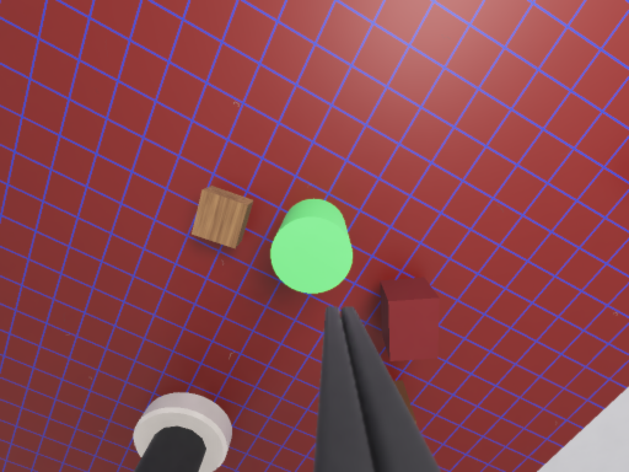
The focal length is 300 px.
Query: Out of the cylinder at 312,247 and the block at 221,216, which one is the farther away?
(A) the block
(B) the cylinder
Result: A
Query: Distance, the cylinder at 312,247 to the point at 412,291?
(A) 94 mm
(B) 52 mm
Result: A
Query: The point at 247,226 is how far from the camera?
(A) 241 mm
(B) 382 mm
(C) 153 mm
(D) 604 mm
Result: A
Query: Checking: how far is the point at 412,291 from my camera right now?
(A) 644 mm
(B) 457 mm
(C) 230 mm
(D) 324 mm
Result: C
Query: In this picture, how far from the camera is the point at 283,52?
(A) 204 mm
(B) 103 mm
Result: A
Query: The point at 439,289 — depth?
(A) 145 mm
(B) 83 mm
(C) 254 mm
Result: C
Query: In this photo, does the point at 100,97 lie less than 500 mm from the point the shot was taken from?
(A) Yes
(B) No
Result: A
